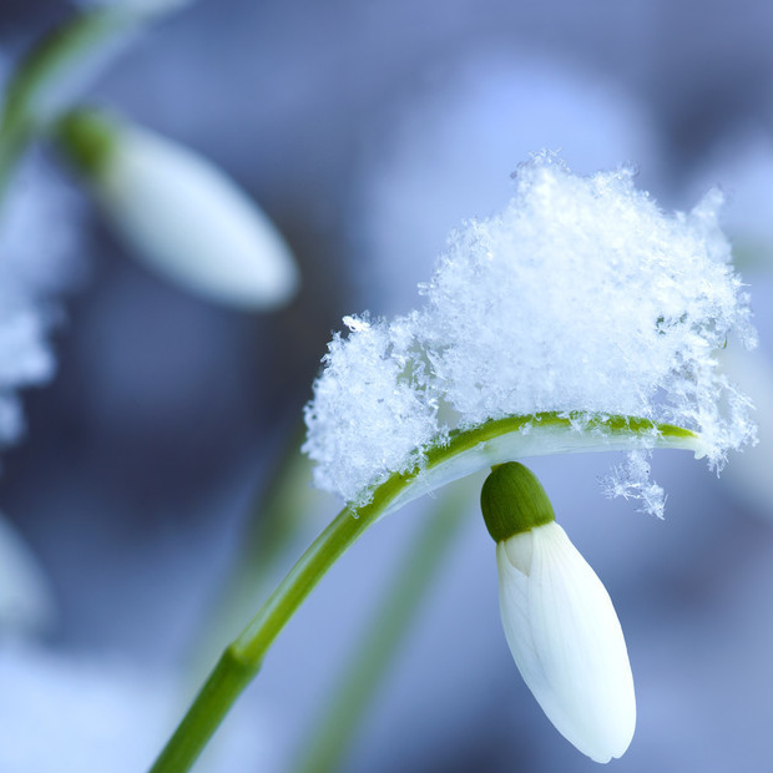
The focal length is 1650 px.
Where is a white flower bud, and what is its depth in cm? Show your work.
Pixel: (181, 213)
Opposite edges: (64, 119), (288, 297)
Apparent span = sqrt((288 - 64)^2 + (297 - 119)^2) = 286 px
Physical span: about 2.3 cm
Depth = focal length * physical span / apparent span = 1650 * 2.3 / 286 = 13.3 cm
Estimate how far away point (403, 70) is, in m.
0.176
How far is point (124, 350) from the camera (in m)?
0.168
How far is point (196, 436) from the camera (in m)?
0.168
